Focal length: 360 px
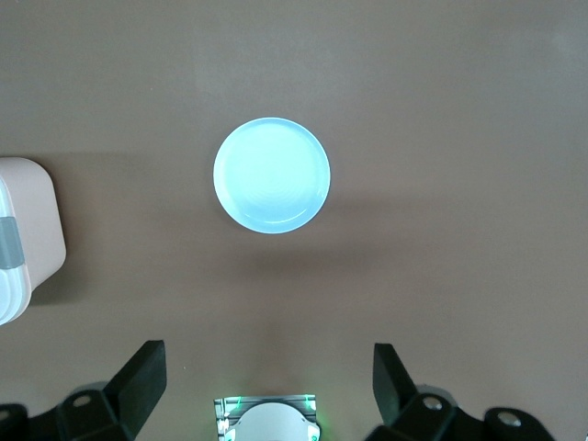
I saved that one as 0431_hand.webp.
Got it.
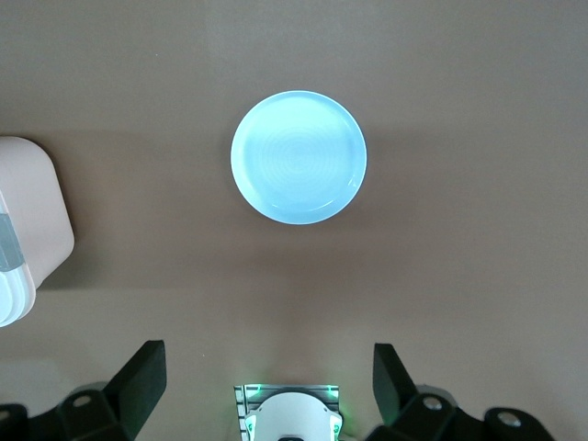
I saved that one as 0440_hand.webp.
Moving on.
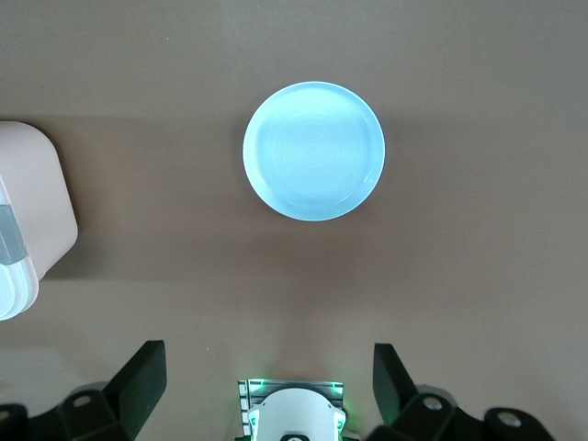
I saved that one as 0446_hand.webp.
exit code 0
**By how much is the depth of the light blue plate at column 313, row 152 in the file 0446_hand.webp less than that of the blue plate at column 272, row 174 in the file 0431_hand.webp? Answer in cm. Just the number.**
10.0

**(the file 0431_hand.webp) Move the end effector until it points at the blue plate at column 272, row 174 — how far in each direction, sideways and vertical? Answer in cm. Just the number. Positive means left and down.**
(2.4, -8.9)

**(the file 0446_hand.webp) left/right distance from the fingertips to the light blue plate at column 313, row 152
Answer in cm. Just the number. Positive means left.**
-3.7

